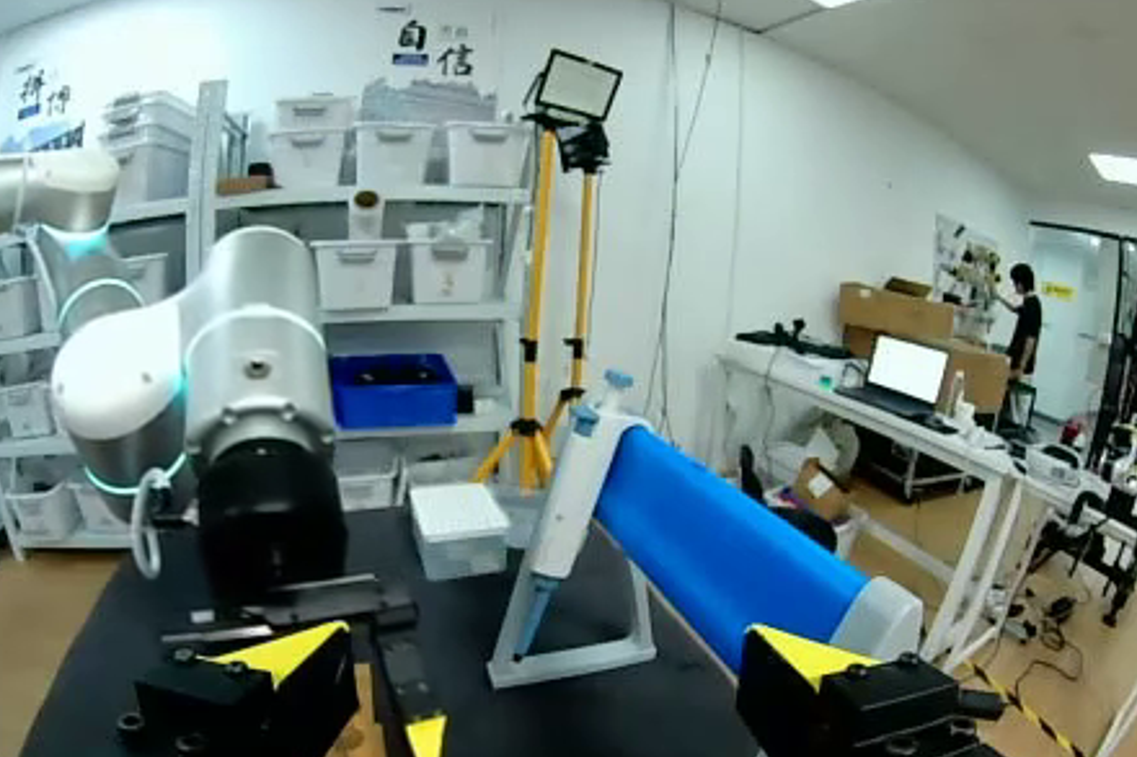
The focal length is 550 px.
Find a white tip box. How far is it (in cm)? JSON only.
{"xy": [463, 520], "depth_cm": 64.5}
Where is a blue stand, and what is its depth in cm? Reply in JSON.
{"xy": [711, 551], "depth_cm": 25.0}
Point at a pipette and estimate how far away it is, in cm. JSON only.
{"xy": [569, 484], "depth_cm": 35.0}
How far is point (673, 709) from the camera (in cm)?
44.2
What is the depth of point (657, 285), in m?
2.591
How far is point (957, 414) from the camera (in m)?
1.551
